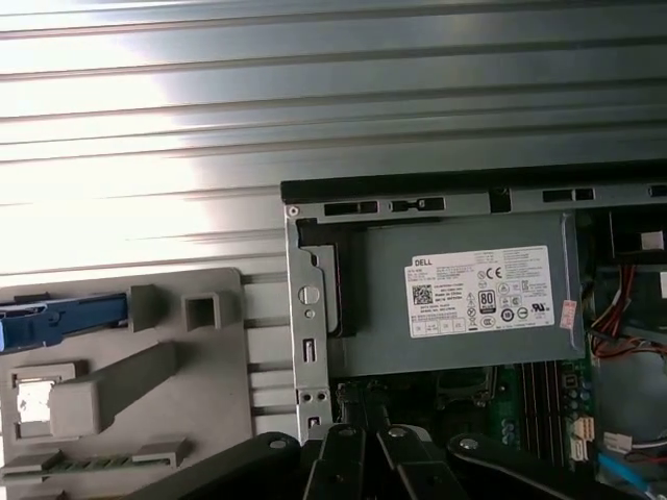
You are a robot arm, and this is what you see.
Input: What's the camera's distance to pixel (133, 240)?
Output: 371 millimetres
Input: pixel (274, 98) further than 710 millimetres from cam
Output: no
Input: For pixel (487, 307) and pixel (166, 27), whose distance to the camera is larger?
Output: pixel (166, 27)
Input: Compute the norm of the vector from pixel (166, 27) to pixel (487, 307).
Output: 371 millimetres
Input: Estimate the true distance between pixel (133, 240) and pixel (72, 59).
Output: 177 millimetres
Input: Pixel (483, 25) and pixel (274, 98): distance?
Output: 206 millimetres
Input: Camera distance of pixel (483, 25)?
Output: 381 millimetres
